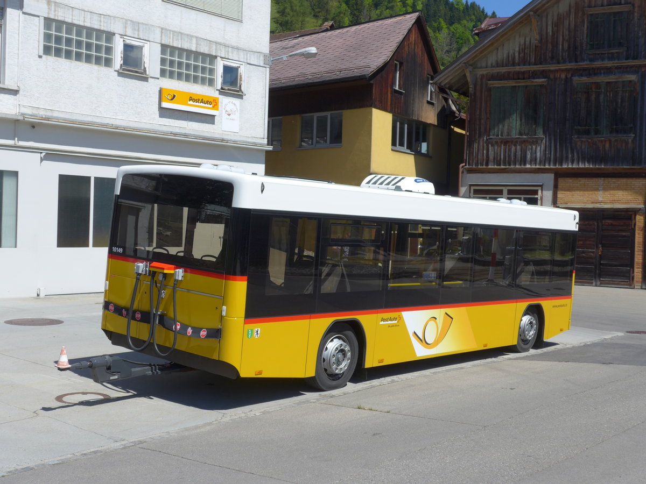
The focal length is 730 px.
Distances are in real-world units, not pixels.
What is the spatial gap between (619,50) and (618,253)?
7.23 meters

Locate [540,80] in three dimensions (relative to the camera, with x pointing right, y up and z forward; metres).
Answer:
(8.08, 5.98, 27.19)

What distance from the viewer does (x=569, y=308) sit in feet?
46.3

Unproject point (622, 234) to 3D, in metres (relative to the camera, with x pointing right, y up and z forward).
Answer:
(10.66, 0.26, 26.08)

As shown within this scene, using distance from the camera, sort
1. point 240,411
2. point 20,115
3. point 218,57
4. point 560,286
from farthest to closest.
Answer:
point 218,57
point 20,115
point 560,286
point 240,411

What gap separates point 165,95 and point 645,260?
17419 millimetres

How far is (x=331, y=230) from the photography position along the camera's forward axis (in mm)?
8773

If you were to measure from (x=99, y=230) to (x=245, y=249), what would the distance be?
11.3 m

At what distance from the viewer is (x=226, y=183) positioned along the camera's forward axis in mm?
7762

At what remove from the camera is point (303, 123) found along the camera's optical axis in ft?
95.2

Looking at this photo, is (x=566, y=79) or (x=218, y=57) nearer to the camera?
(x=218, y=57)

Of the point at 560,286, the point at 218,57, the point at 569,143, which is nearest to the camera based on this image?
the point at 560,286

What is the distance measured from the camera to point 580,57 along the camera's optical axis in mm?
26750

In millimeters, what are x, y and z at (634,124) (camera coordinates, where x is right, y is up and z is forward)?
(10963, 4141, 25797)

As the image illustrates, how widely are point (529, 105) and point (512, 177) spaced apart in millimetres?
2734

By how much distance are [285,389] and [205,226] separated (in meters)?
2.51

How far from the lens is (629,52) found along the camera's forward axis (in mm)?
26062

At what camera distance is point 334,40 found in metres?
31.2

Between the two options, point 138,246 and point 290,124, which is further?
point 290,124

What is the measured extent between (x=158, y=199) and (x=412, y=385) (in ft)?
13.4

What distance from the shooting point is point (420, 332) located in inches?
405

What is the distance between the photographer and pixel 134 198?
28.9 feet

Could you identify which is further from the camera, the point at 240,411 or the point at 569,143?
the point at 569,143
